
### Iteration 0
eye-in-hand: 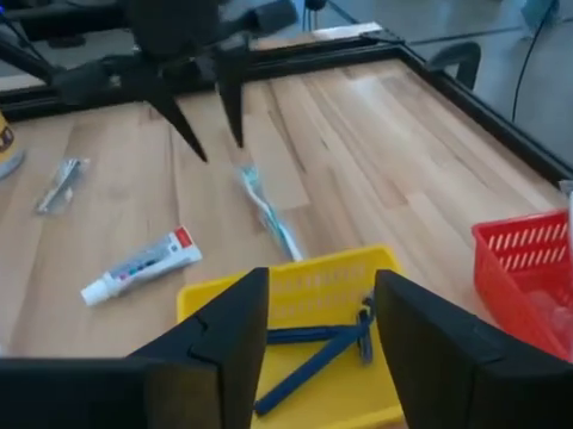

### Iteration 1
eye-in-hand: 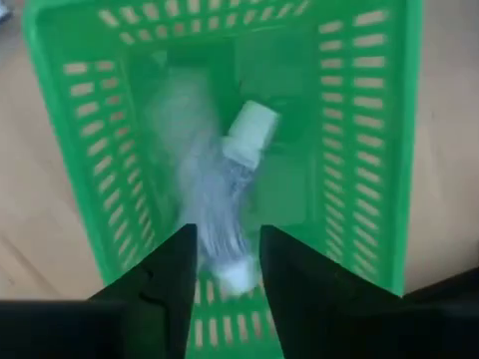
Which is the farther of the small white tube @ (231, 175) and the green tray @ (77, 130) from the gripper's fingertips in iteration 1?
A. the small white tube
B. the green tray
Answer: B
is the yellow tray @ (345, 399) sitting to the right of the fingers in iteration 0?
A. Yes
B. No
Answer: A
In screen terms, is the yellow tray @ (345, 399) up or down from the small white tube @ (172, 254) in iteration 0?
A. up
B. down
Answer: B
